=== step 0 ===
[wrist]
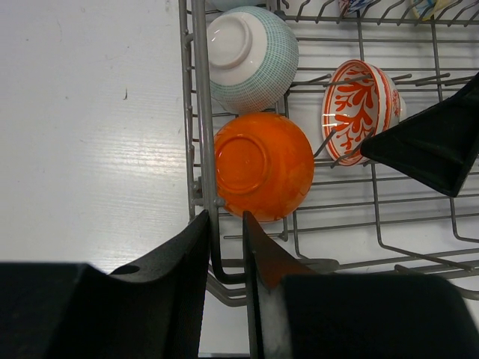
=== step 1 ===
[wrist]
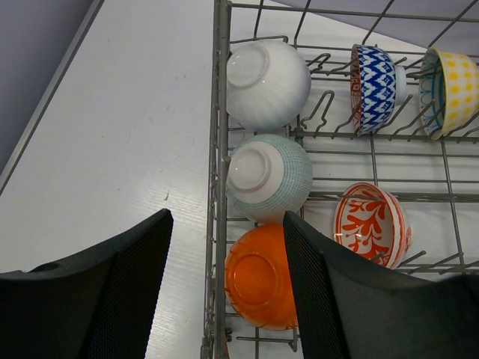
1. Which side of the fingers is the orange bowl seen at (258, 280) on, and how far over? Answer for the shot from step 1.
Right by 2.5 centimeters.
